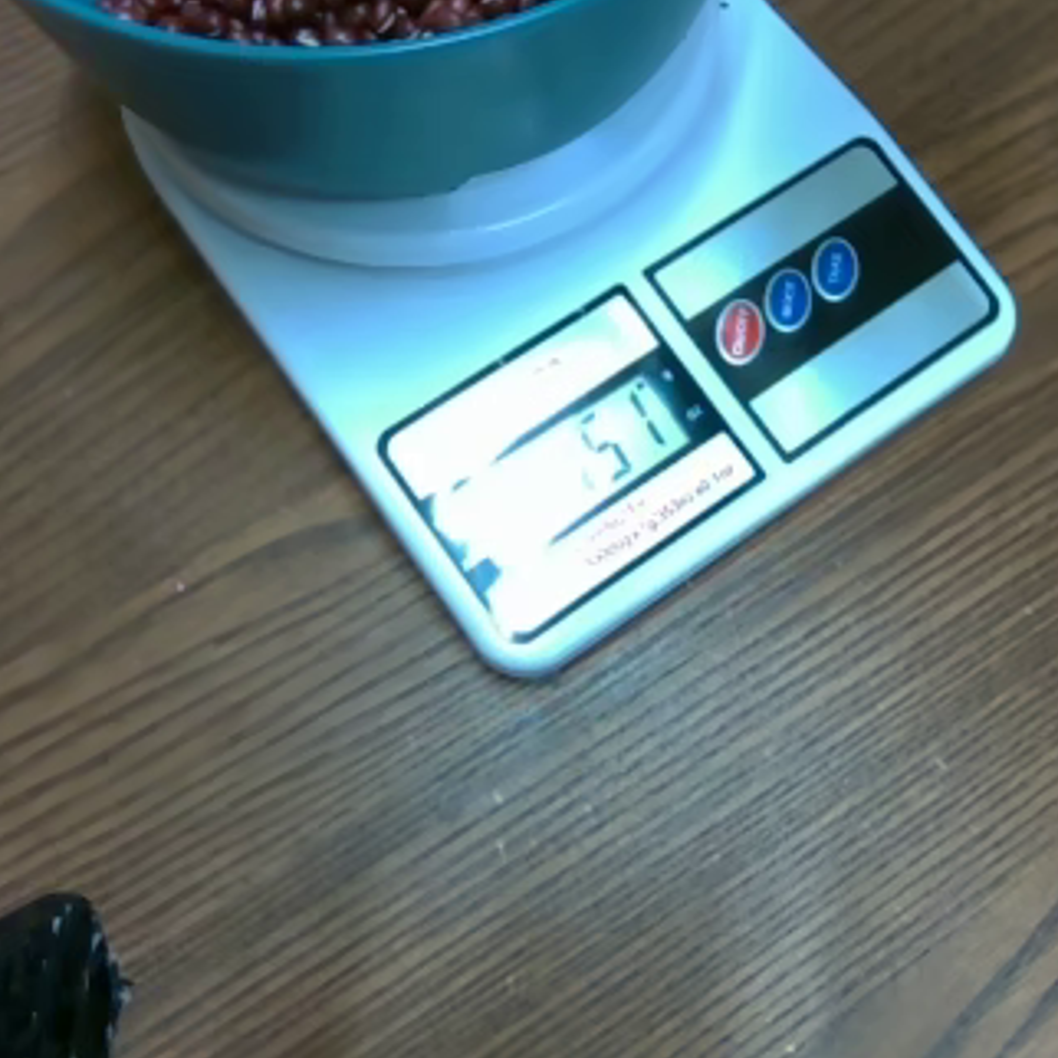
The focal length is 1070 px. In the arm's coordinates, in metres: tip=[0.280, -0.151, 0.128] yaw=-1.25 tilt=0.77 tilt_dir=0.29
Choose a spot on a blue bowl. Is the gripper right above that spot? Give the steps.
Blue bowl: pixel (376, 119)
Where the gripper would land: (614, 941)
Offset right in the picture ≈ -0.044 m
Offset up in the picture ≈ 0.135 m
Picture right, in the arm's axes = (cos(yaw), sin(yaw)) = (cos(-1.25), sin(-1.25)) = (0.315, -0.949)
Picture up, in the arm's axes = (-sin(yaw), cos(yaw)) = (0.949, 0.315)
Move = offset right × picture right + offset up × picture up = -0.044 × (0.315, -0.949) + 0.135 × (0.949, 0.315) = (0.114, 0.084) m
New position = tip + move = (0.280, -0.151) + (0.114, 0.084) = (0.394, -0.067) m
Length of the move = √(0.114² + 0.084²) = 0.142 m
Lined up (within 0.02 m)? 0.142 ≥ 0.02, so no
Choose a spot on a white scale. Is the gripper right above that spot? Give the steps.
White scale: pixel (602, 346)
Where the gripper would land: (614, 941)
Offset right in the picture ≈ -0.005 m
Offset up in the picture ≈ 0.128 m
Picture right, in the arm's axes = (cos(yaw), sin(yaw)) = (cos(-1.25), sin(-1.25)) = (0.315, -0.949)
Picture up, in the arm's axes = (-sin(yaw), cos(yaw)) = (0.949, 0.315)
Move = offset right × picture right + offset up × picture up = -0.005 × (0.315, -0.949) + 0.128 × (0.949, 0.315) = (0.120, 0.045) m
New position = tip + move = (0.280, -0.151) + (0.120, 0.045) = (0.400, -0.106) m
Length of the move = √(0.120² + 0.045²) = 0.128 m
Lined up (within 0.02 m)? 0.128 ≥ 0.02, so no
